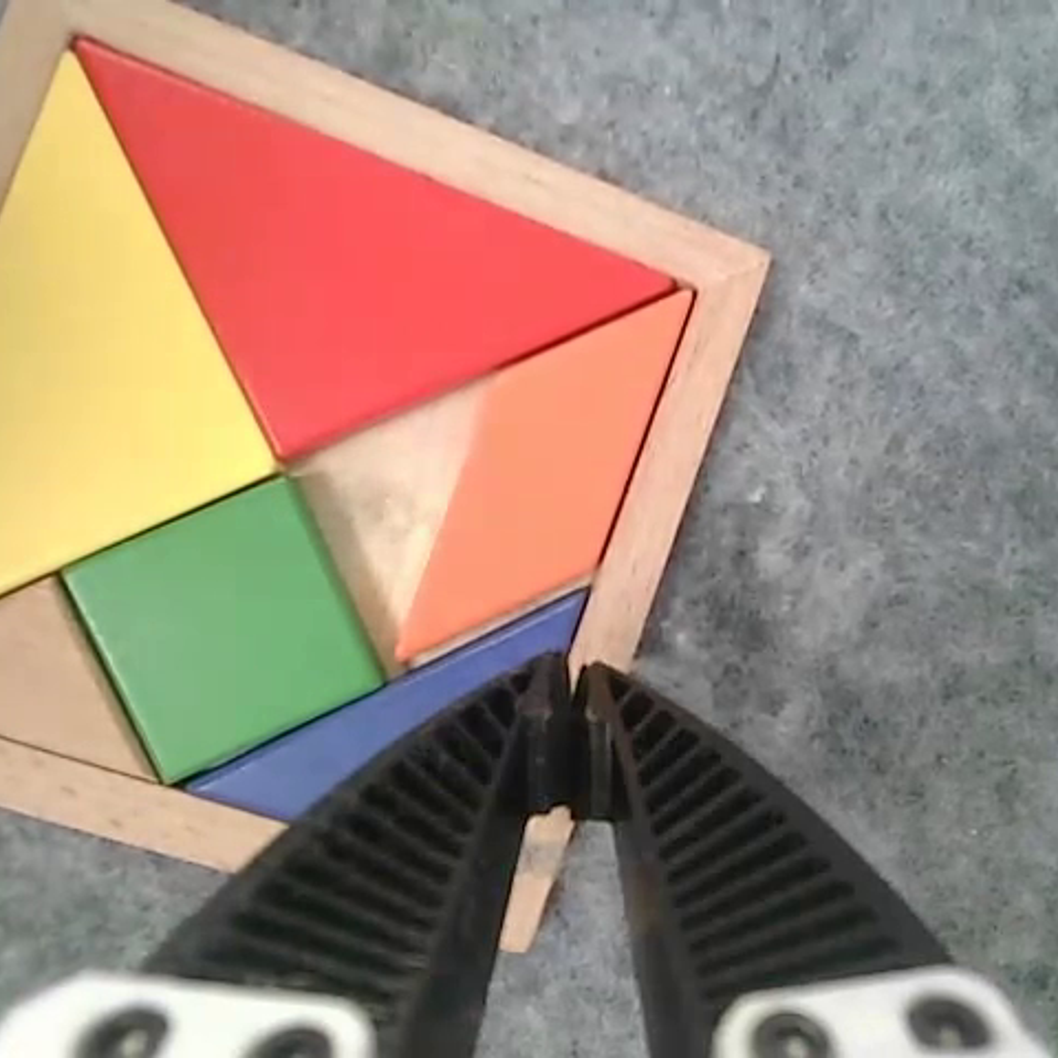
If the gripper ignored the item closer to the image's top edge, which of the green square at (219, 616) or the large red triangle at (362, 287) would it pick?
Answer: The green square.
Of the two upright gridlines in a rule-of-thirds overlay, which one, right or left, is more distant from the green square at (219, 616)?
Answer: Right.
